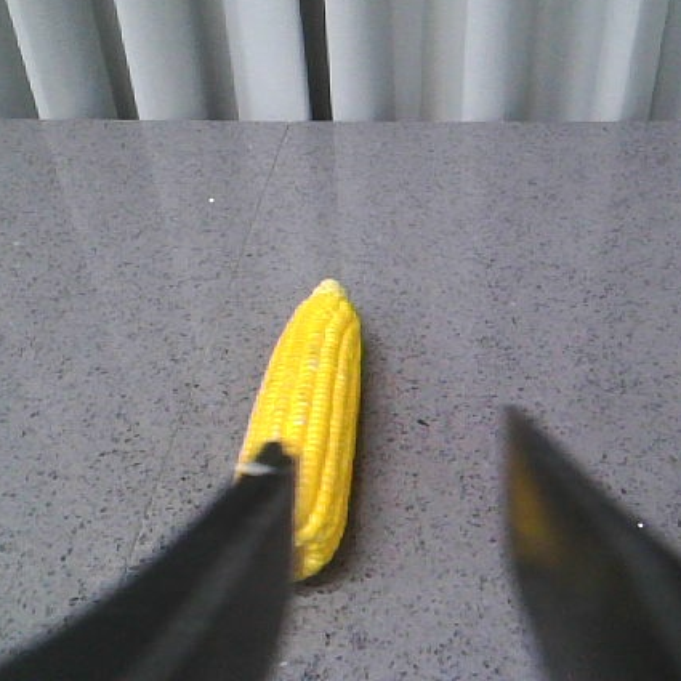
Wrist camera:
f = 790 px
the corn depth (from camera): 34.3 centimeters
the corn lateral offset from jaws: left 4.0 centimeters
